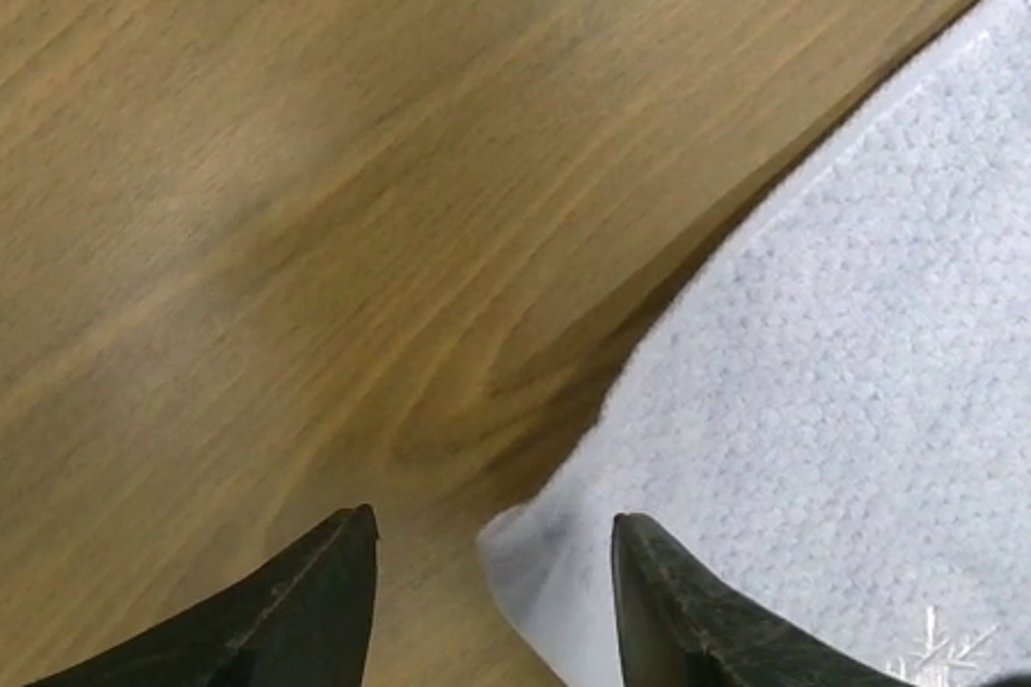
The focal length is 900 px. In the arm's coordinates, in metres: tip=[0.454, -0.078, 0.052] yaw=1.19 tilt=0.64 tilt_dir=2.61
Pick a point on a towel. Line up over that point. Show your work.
Towel: at (940, 411)
Going straight down, the gripper lands at: (479, 470)
Offset right in the picture ≈ 0.099 m
Offset up in the picture ≈ 0.008 m
Picture right, in the arm's axes = (cos(yaw), sin(yaw)) = (cos(1.19), sin(1.19)) = (0.372, 0.928)
Picture up, in the arm's axes = (-sin(yaw), cos(yaw)) = (-0.928, 0.372)
Move = offset right × picture right + offset up × picture up = 0.099 × (0.372, 0.928) + 0.008 × (-0.928, 0.372) = (0.029, 0.095) m
New position = tip + move = (0.454, -0.078) + (0.029, 0.095) = (0.483, 0.017) m
Length of the move = √(0.029² + 0.095²) = 0.099 m
Lined up to begin with (within 0.02 m)? 0.099 ≥ 0.02, so no
